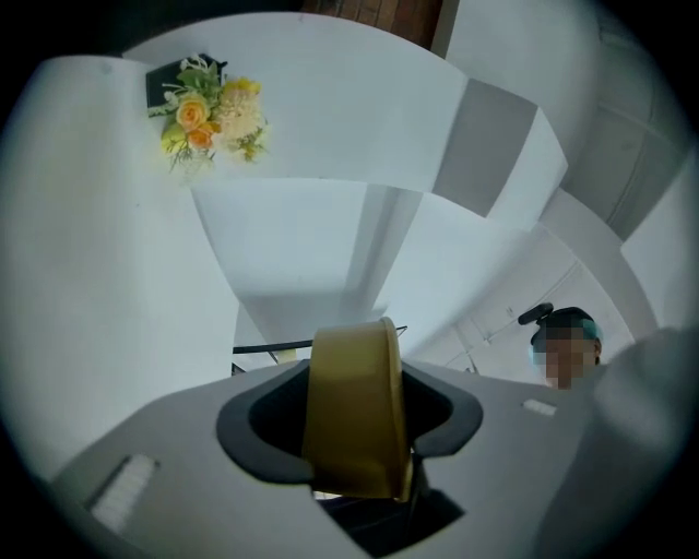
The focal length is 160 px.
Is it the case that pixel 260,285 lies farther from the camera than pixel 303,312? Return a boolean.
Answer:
False
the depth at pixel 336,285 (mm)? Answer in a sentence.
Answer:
It's 1035 millimeters away.
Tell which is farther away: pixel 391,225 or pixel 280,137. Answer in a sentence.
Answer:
I think pixel 391,225.
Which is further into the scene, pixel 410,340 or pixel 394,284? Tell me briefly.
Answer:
Pixel 410,340, by depth.
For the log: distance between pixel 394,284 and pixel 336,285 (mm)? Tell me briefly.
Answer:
Best guess: 358 millimeters.
